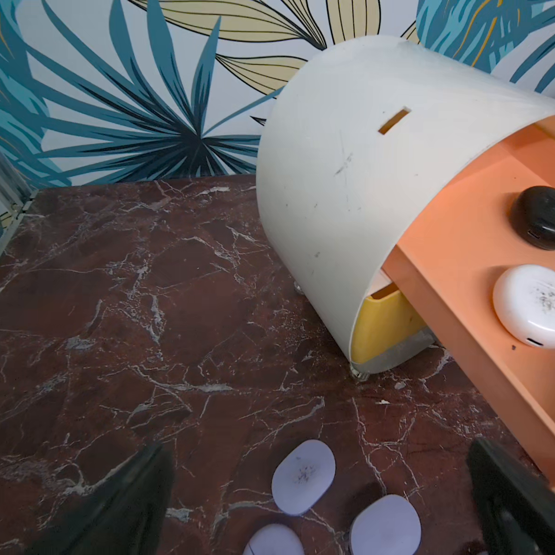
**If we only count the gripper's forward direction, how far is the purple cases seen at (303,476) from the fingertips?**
101mm

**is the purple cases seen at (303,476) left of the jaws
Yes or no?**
Yes

